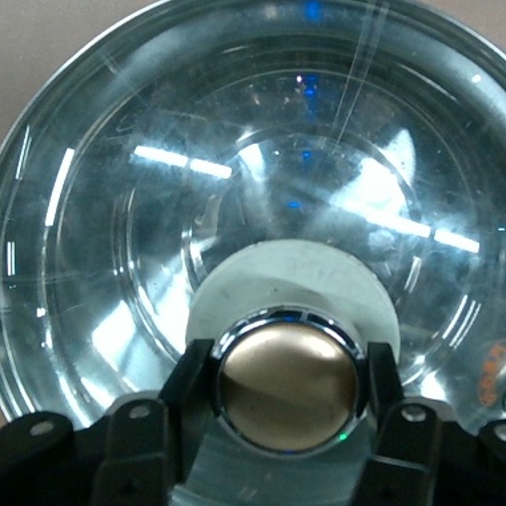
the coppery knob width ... 1.6 inches.
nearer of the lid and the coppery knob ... The coppery knob.
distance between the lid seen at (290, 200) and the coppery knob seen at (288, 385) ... 3.1 inches.
